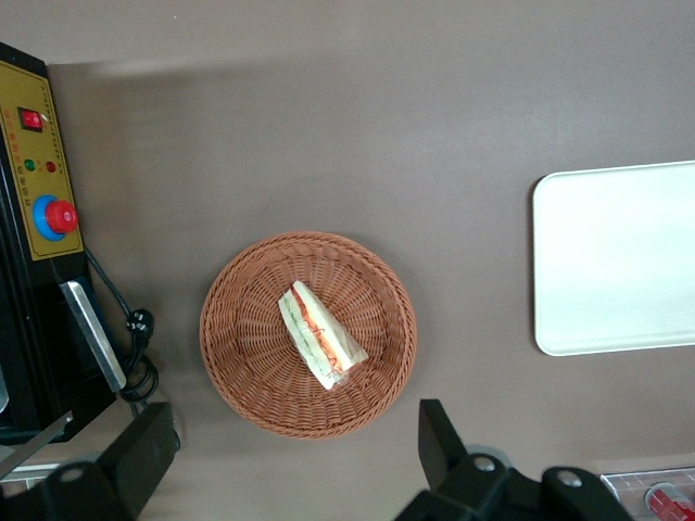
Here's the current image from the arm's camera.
**After a pan to centre the beige tray seen at (609, 261) that stops halfway, on which side of centre does the beige tray seen at (609, 261) remain, right or left?**
right

**Printing this photo line by line beginning at the top, would the red stop button seen at (49, 215) start printing earlier than the sandwich?**
yes

**If the photo were rotated 180 degrees, which side of the sandwich would the red stop button seen at (49, 215) be on, right or left?**
right

**In standard image pixel coordinates, would the check x(the red stop button seen at (49, 215)) < x(the sandwich) pass?**
yes

**Which image half, left or right, should the arm drop a lid in so it shares a side with the part of the beige tray seen at (609, 261)?**
right

